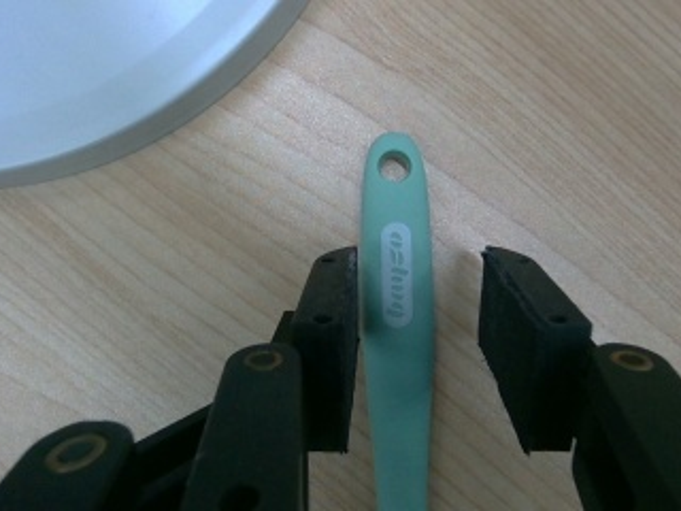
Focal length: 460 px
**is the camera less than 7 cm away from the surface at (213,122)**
No

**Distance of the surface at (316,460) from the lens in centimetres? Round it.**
Looks like 12 cm.

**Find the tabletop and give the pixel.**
(656,137)

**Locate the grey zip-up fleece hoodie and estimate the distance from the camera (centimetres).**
There isn't a grey zip-up fleece hoodie in this view.

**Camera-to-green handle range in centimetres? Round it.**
Somewhere near 11 cm.

